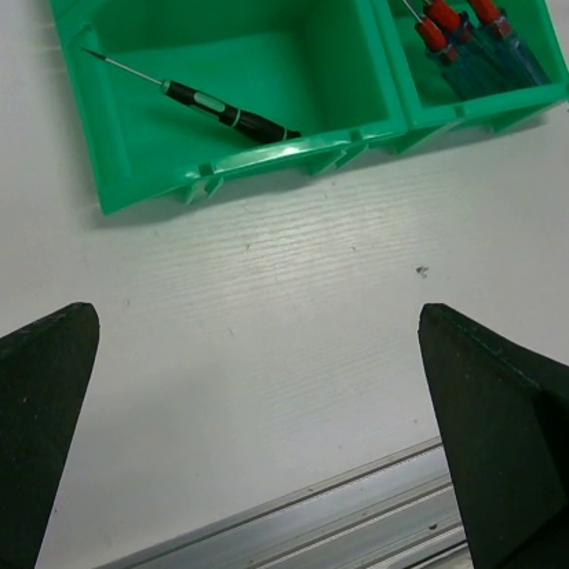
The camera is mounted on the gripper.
1. How far is the bright green plastic tray at (269, 14) from me, looking through this camera (cm)?
35cm
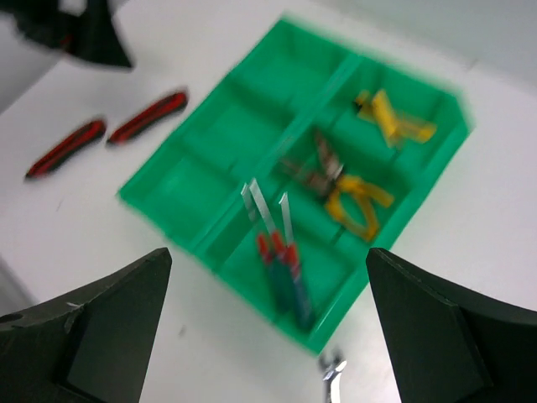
2. How far is the tray at (297, 84) from me, looking through this camera (cm)?
54cm
